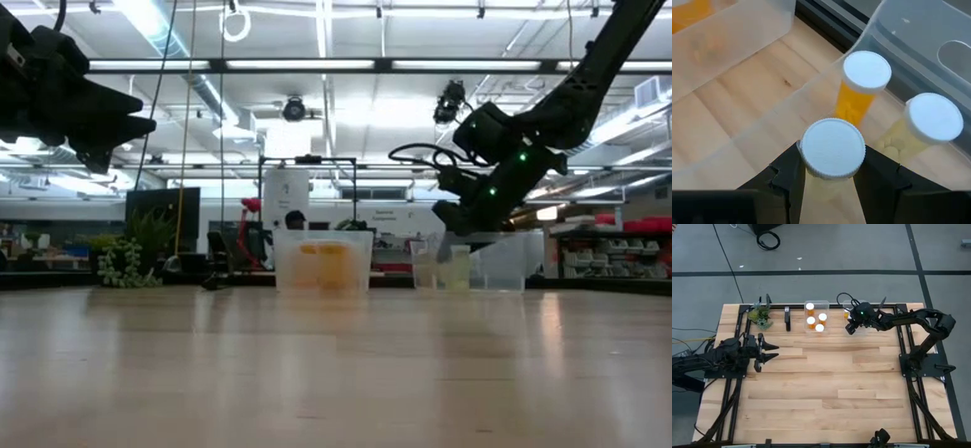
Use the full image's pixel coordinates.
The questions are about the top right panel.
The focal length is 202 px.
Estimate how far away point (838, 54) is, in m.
0.198
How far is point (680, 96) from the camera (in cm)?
16.6
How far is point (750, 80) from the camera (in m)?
0.180
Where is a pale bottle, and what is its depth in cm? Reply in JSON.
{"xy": [928, 121], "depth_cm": 9.0}
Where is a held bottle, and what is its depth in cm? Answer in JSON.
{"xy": [833, 149], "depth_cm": 8.4}
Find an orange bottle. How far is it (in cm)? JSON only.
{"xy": [863, 84], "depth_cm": 10.2}
